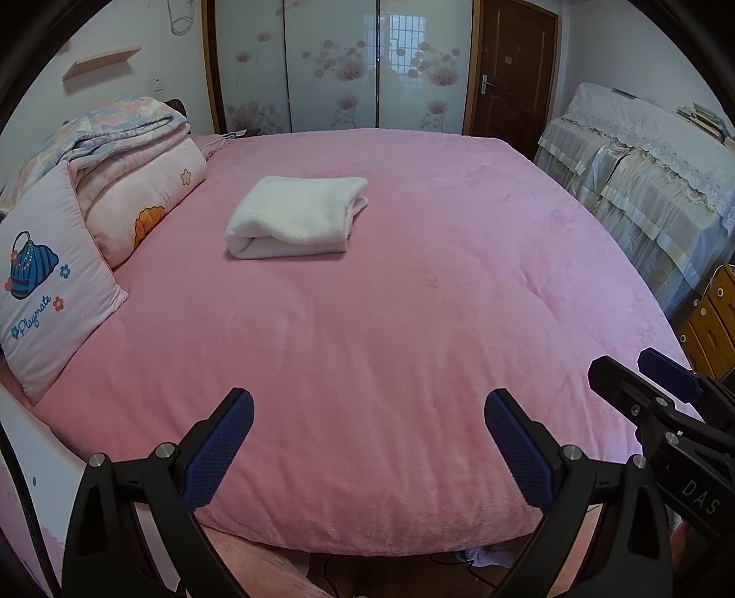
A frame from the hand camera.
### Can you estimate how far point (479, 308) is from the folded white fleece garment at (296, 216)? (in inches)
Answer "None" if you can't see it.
15.3 inches

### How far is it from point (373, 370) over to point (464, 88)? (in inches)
90.3 inches

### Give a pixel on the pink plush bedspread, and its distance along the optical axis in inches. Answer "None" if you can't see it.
(391, 322), 16.7 inches

